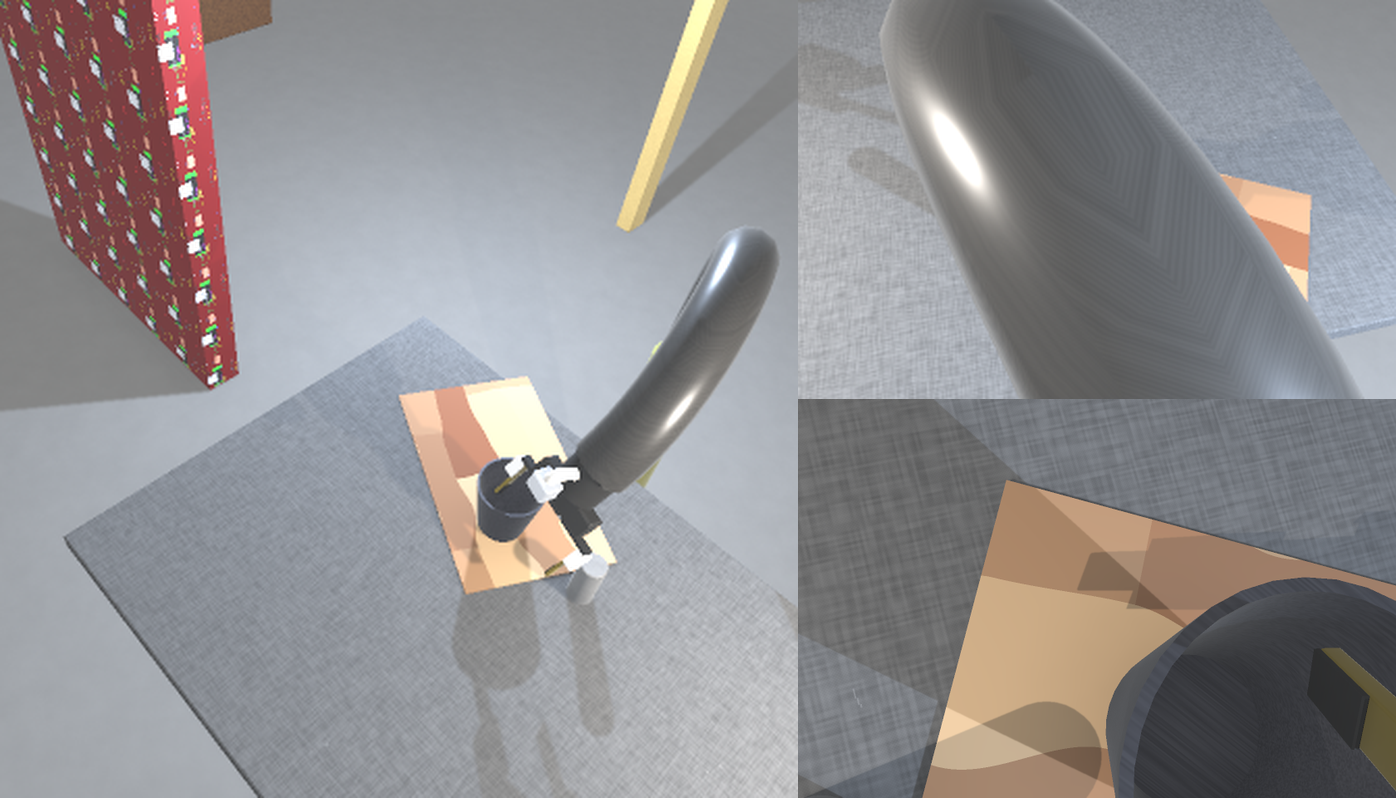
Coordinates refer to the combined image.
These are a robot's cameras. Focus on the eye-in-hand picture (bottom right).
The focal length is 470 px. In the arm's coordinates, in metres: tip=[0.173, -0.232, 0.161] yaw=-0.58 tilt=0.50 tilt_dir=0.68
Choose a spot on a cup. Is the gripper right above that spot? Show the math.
Cup: pixel (1259, 699)
Going straight down, the gripper lands at: (1033, 669)
Offset right in the image ≈ 0.083 m
Offset up in the image ≈ -0.014 m
Image right, in the arm's axes = (cos(yaw), sin(yaw)) = (cos(-0.58), sin(-0.58)) = (0.836, -0.548)
Image up, in the arm's axes = (-sin(yaw), cos(yaw)) = (0.548, 0.836)
Move = offset right × image right + offset up × image up = 0.083 × (0.836, -0.548) + (-0.014) × (0.548, 0.836) = (0.062, -0.057) m
Target = tip + move = (0.173, -0.232) + (0.062, -0.057) = (0.235, -0.289) m
Distance to move = √(0.062² + (-0.057)²) = 0.084 m
Lined up (within 0.02 m)? 0.084 ≥ 0.02, so no
